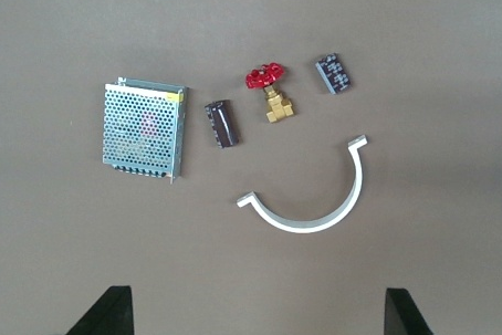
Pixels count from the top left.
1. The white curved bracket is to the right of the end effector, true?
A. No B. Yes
B
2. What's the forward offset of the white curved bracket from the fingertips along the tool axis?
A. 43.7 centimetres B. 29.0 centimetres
A
